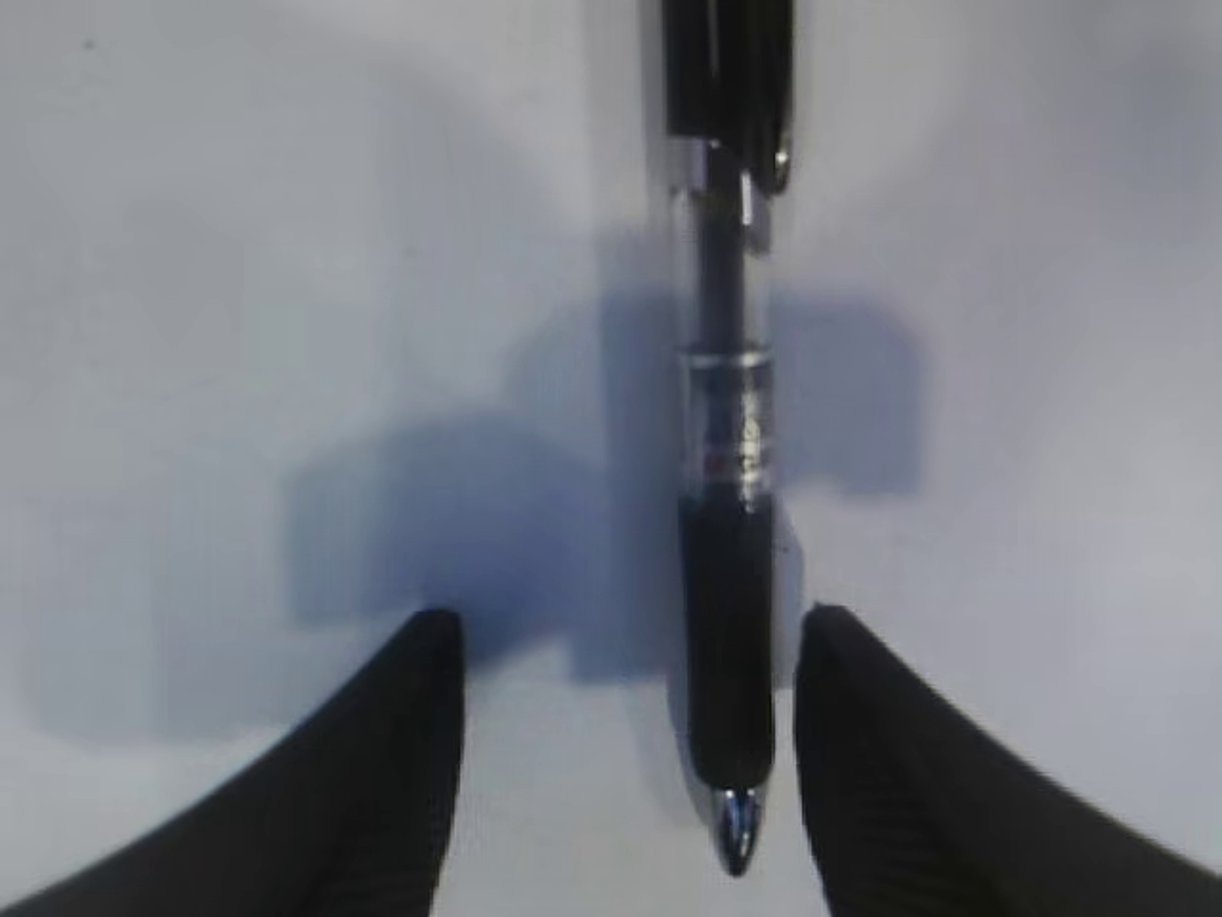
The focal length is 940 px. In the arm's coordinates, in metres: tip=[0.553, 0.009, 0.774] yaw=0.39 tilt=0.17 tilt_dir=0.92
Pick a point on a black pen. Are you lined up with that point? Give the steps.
Black pen: at (728, 46)
Where the gripper would land: (626, 668)
Gap right in the picture: about 0.009 m
Gap up in the picture: about 0.075 m
Picture right, in the arm's axes = (cos(yaw), sin(yaw)) = (cos(0.39), sin(0.39)) = (0.925, 0.380)
Picture up, in the arm's axes = (-sin(yaw), cos(yaw)) = (-0.380, 0.925)
Move = gap right * picture right + gap up * picture up = 0.009 * (0.925, 0.380) + 0.075 * (-0.380, 0.925) = (-0.020, 0.073) m
New position = tip + move = (0.553, 0.009) + (-0.020, 0.073) = (0.533, 0.082) m
Length of the move = sqrt((-0.020)^2 + 0.073^2) = 0.076 m
Lined up (within 0.02 m)? 0.076 >= 0.02, so no
